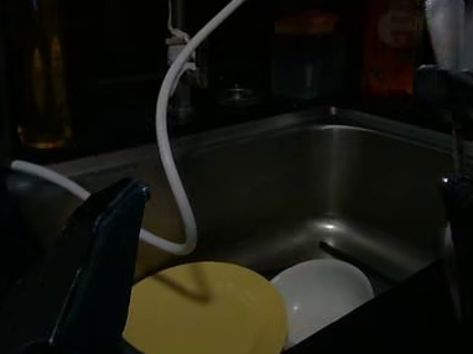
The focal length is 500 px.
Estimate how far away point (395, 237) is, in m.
0.727
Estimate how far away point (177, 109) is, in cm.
68.8
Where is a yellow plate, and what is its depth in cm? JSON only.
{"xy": [204, 315], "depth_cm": 58.8}
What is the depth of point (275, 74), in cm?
81.9
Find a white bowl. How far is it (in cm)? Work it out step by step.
Position in the image: (322, 289)
Edges: (286, 310), (357, 267)
Apparent size = √((357 - 286)² + (310 - 267)²) = 83 px
Physical size ≈ 9.9 cm
Depth = focal length × physical size / apparent size = 500 × 9.9 / 83 = 59.6 cm
